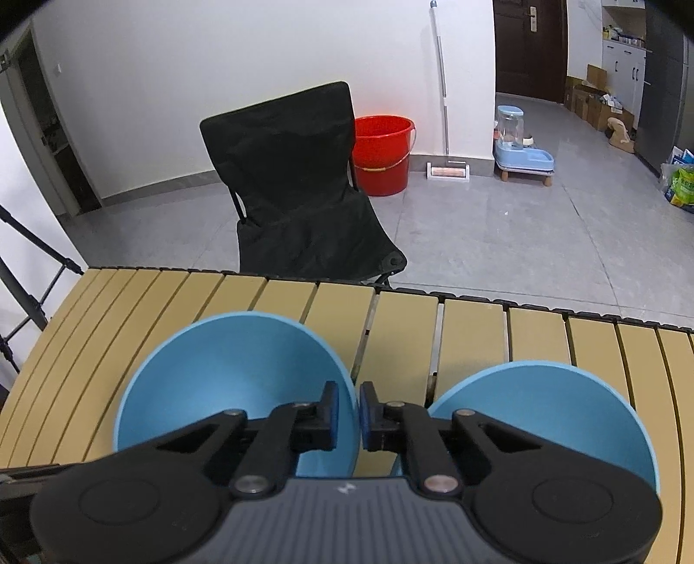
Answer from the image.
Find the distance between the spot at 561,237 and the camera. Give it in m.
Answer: The depth of the spot at 561,237 is 1.014 m.
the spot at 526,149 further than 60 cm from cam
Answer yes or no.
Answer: Yes.
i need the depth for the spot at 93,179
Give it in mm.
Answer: The depth of the spot at 93,179 is 1871 mm.
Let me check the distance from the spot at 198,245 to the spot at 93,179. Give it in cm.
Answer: The straight-line distance between the spot at 198,245 and the spot at 93,179 is 170.9 cm.
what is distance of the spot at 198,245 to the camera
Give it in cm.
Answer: Looking through the camera, the spot at 198,245 is about 134.8 cm away.
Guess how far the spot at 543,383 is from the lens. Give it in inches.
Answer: The camera is separated from the spot at 543,383 by 5.8 in.
